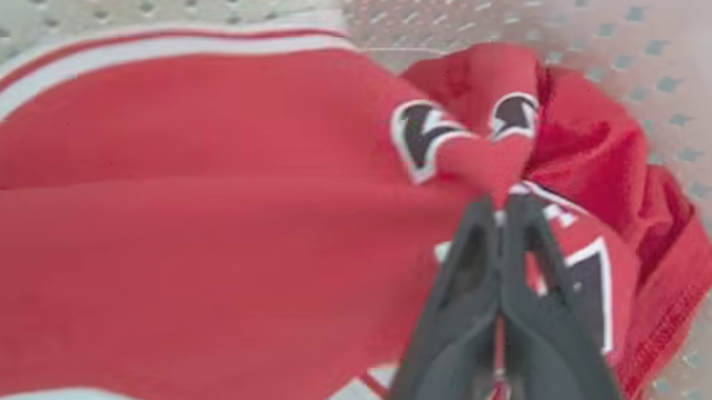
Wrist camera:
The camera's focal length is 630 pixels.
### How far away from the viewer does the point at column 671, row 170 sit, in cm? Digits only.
16.5

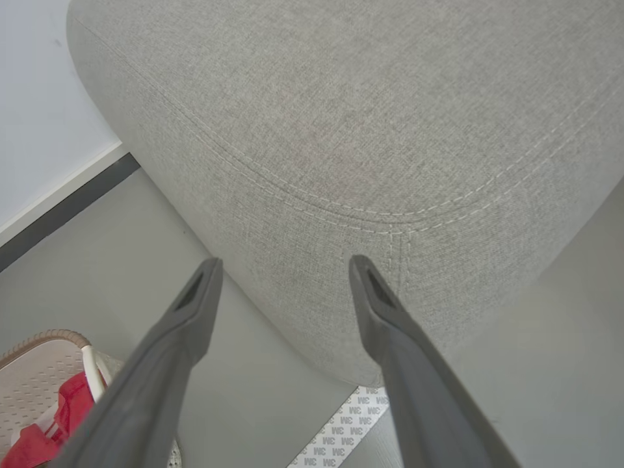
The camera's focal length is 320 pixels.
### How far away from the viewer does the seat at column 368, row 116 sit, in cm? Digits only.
15.7

